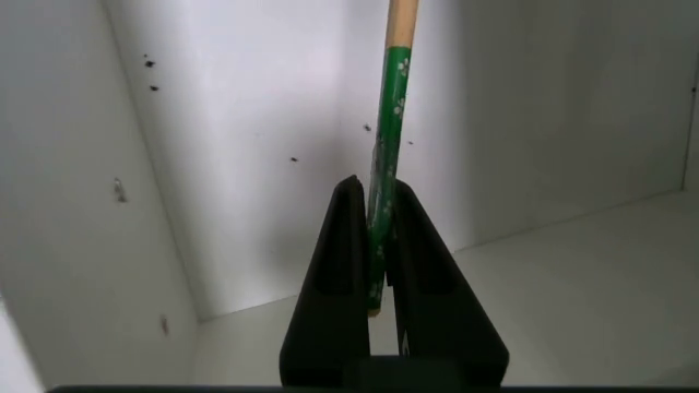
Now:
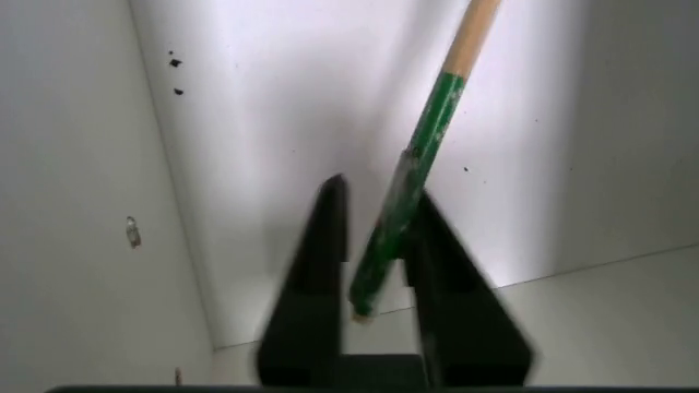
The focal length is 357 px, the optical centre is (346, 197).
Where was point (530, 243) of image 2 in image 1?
[452, 222]
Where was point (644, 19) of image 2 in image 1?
[521, 17]
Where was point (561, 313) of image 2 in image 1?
[481, 281]
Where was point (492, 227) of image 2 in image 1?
hidden
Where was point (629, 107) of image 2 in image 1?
[522, 92]
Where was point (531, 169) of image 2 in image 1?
[442, 153]
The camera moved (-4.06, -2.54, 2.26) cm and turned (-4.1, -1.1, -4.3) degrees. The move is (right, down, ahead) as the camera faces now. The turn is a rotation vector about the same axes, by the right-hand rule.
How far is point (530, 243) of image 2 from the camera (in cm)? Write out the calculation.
In image 1: (452, 222)
Lens distortion: small
Without the rotation = (452, 222) rotated by (4.1, 1.1, 4.3) degrees = (458, 205)
Parallax in x = 458 − 530 = -72 px
Pixels from centre = 458 − 346 = 112 px
Depth = (focal length × move right − pixels from centre × move ahead) / parallax = (357 × (-4.06) − 112 × 2.26) / (-72) = (-1449.42 − 253.12) / (-72) = -1702.54 / (-72) = 23.6 cm
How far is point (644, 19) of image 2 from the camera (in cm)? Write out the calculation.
In image 1: (521, 17)
Lens distortion: small
Without the rotation = (521, 17) rotated by (4.1, 1.1, 4.3) degrees = (551, -4)
Parallax in x = 551 − 644 = -93 px
Pixels from centre = 551 − 346 = 205 px
Depth = (focal length × move right − pixels from centre × move ahead) / parallax = (357 × (-4.06) − 205 × 2.26) / (-93) = (-1449.42 − 463.3) / (-93) = -1912.72 / (-93) = 20.6 cm
